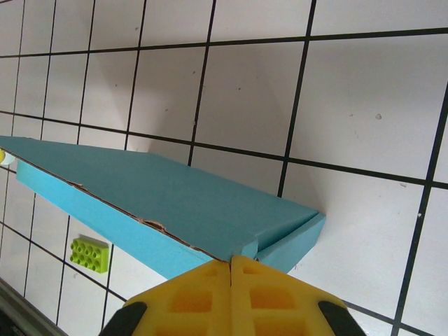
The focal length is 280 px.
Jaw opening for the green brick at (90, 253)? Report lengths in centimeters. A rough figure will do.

4 centimeters

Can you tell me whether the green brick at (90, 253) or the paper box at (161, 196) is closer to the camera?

The paper box

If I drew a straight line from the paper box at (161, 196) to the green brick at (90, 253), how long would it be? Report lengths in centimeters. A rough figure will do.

26 centimeters

